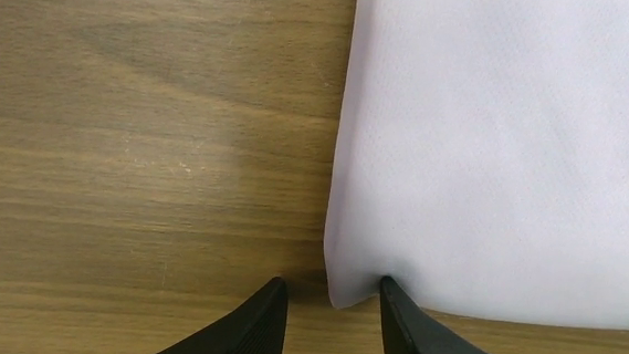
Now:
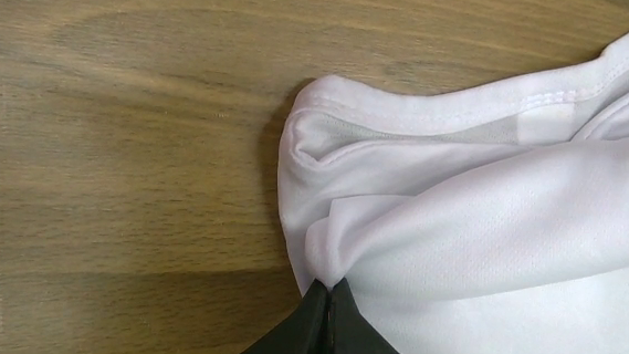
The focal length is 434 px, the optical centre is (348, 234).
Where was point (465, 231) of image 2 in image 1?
out of view
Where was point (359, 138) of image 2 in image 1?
out of view
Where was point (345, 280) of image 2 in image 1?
moved
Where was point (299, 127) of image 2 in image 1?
out of view
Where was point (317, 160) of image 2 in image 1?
out of view
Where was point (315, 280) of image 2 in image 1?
on the gripper
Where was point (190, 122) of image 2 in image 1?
out of view
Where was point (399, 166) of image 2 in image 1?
out of view
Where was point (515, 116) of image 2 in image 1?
out of view
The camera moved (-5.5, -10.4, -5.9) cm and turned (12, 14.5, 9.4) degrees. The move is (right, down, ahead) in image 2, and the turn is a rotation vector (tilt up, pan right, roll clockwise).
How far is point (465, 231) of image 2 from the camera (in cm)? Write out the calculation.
Same point in image 1: out of view, so can't triangulate
Estimated depth ≈ 14.5 cm
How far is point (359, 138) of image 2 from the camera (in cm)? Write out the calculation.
Same point in image 1: out of view, so can't triangulate
Estimated depth ≈ 14.5 cm
